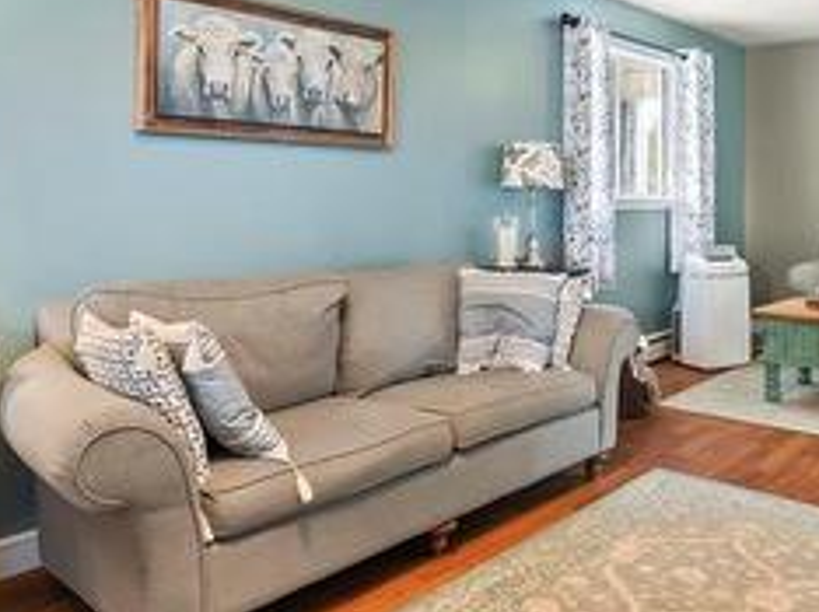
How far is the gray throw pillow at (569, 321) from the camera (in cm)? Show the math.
Edge pixels: (583, 275), (552, 365)
Physical size ≈ 41.0 cm
Size in the image = √((583 − 552)² + (365 − 275)²) = 95 px
Focal length ≈ 800 px
Distance = focal length × physical size ÷ size in the image = 800 × 41.0 ÷ 95 = 345.3 cm
